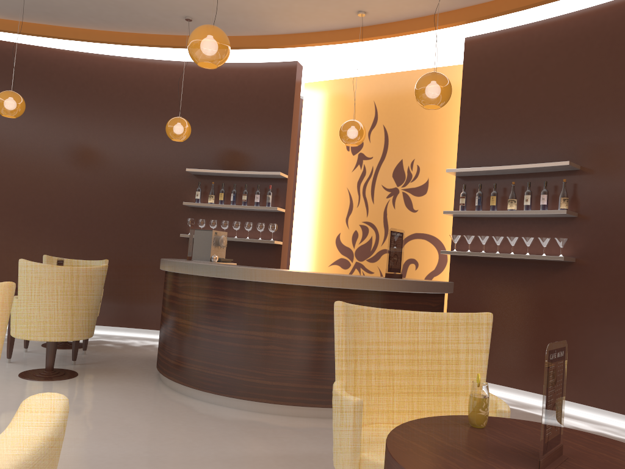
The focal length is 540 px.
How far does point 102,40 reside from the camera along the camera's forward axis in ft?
23.4

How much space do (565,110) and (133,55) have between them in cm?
568

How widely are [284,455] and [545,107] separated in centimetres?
415

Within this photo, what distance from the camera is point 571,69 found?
17.1 ft

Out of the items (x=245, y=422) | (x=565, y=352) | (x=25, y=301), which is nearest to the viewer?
(x=565, y=352)

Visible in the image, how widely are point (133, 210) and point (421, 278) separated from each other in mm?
3947

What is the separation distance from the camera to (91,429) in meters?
3.47

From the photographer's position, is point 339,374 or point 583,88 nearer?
point 339,374

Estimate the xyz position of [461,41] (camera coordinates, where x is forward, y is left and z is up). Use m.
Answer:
(6.30, -1.74, 2.25)

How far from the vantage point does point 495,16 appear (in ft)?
18.4

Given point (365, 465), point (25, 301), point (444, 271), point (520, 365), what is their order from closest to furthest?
point (365, 465) < point (25, 301) < point (520, 365) < point (444, 271)

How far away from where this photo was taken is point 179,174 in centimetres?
739

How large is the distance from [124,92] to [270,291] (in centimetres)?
467

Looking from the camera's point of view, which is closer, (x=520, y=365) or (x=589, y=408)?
(x=589, y=408)

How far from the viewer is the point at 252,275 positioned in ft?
13.6

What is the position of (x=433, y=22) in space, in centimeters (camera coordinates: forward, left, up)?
(596, -133, 233)

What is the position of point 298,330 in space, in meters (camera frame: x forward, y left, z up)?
(4.11, 0.11, -0.73)

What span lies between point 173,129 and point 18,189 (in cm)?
253

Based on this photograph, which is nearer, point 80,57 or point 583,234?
point 583,234

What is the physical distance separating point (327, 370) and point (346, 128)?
2811mm

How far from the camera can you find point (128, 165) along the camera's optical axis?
7410 mm

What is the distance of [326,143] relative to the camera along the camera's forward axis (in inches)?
303

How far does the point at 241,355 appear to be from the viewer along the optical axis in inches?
164
